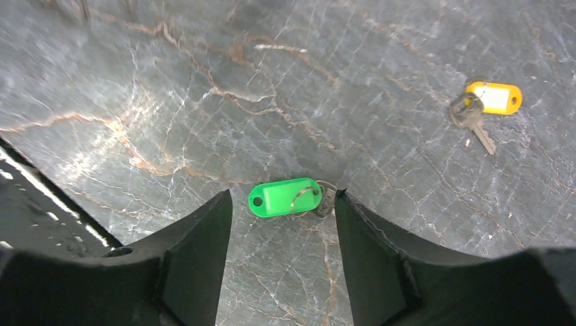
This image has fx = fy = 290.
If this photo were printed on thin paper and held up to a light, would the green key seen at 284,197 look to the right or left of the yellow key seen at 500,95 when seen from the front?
Left
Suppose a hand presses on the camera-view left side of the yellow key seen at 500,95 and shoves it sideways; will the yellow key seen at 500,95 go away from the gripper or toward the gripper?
Away from the gripper
